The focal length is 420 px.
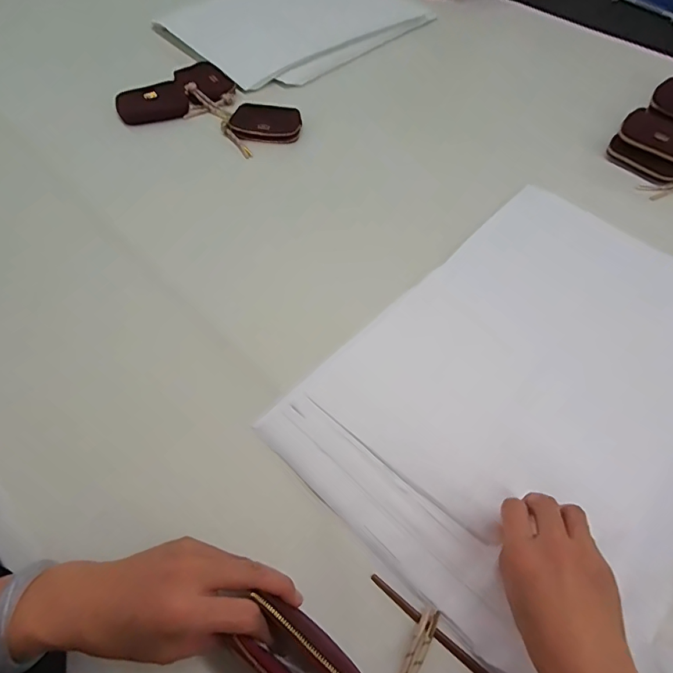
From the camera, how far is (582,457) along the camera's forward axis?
17.67 inches

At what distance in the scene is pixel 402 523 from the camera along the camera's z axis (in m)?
0.393

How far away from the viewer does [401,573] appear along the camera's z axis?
0.373 m

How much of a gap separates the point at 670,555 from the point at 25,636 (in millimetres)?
494

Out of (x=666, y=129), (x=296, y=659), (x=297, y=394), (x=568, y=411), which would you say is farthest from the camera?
(x=666, y=129)

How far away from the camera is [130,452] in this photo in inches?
21.03

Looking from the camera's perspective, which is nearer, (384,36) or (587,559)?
(587,559)

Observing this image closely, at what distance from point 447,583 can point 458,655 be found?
50mm

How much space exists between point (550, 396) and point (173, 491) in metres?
0.488

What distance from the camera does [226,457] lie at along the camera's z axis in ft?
1.889

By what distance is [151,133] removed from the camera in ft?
2.434

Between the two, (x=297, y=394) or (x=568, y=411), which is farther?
(x=568, y=411)

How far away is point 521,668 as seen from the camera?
0.325m

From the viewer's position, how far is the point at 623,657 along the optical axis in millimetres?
268

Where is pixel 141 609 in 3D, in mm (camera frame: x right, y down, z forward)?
(-124, 173, 269)

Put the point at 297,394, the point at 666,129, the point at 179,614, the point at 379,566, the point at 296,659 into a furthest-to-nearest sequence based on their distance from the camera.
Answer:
the point at 666,129, the point at 297,394, the point at 379,566, the point at 296,659, the point at 179,614

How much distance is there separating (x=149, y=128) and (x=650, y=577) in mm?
894

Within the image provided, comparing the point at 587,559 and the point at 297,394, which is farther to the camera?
the point at 297,394

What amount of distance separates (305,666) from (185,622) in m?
0.094

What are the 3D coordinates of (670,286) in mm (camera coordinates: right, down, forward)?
(451, -68, 571)

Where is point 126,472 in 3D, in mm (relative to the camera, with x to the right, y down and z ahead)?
(-264, 171, 533)

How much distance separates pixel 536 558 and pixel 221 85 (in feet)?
2.822

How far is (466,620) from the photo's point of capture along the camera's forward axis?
0.348 meters
